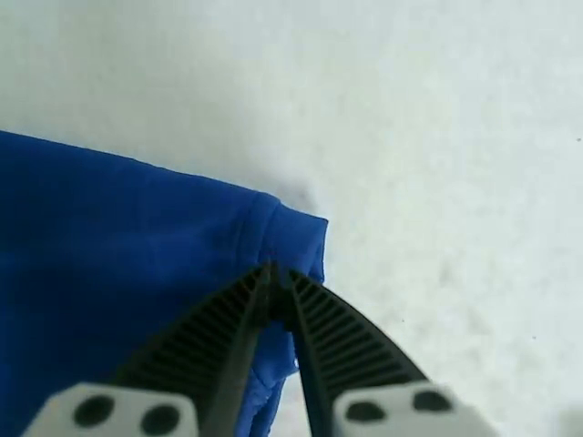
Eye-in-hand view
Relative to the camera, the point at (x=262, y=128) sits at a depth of 6.0 inches.
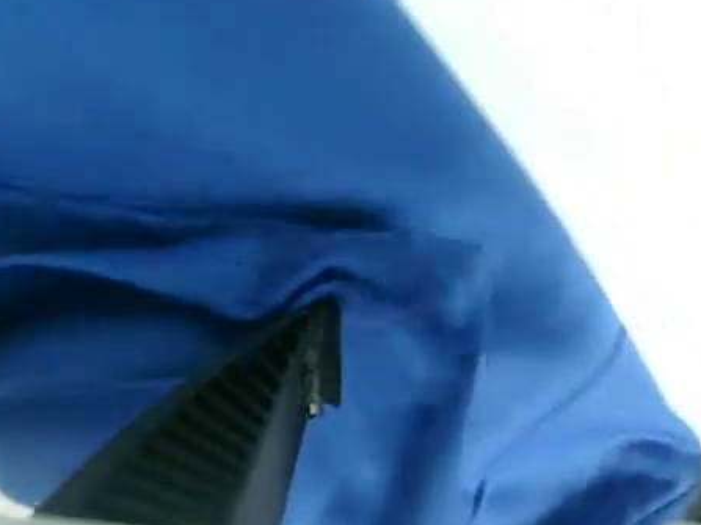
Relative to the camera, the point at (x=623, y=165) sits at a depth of 6.1 inches.
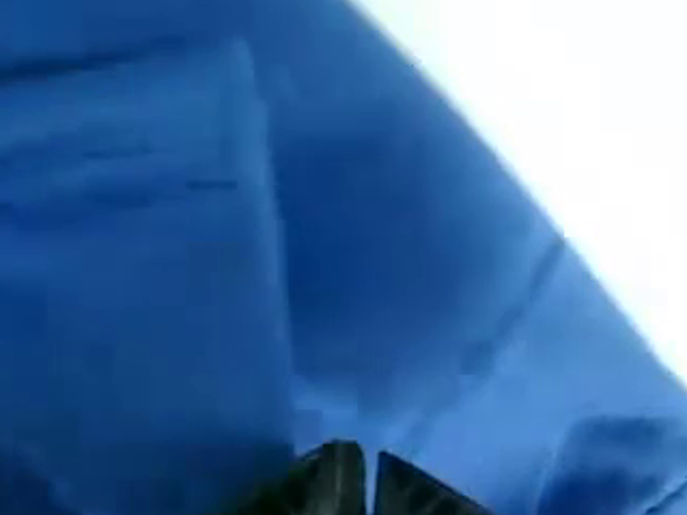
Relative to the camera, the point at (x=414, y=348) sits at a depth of 5.4 inches.
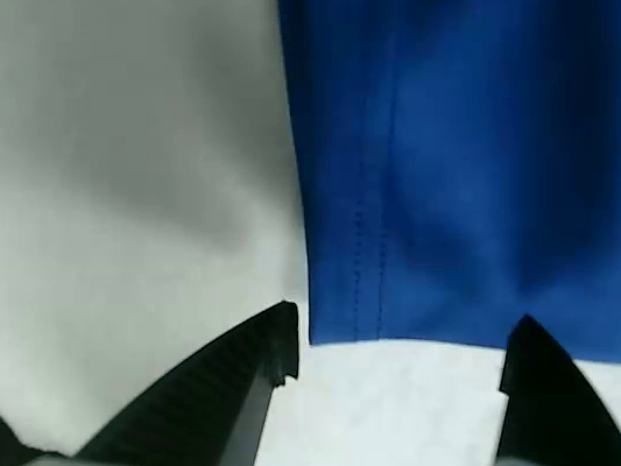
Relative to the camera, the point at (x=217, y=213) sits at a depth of 5.2 inches.
